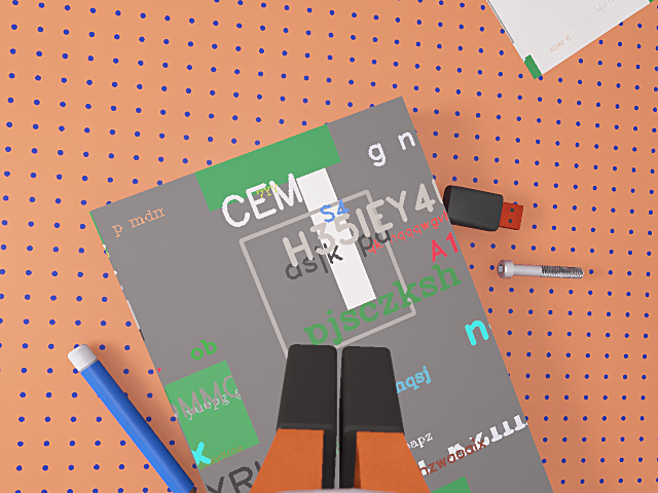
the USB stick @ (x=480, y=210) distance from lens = 9.0 in.
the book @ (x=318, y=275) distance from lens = 8.3 in.
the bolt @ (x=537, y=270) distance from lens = 9.3 in.
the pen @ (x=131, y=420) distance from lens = 8.3 in.
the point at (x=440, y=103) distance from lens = 9.4 in.
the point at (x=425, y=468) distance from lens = 8.5 in.
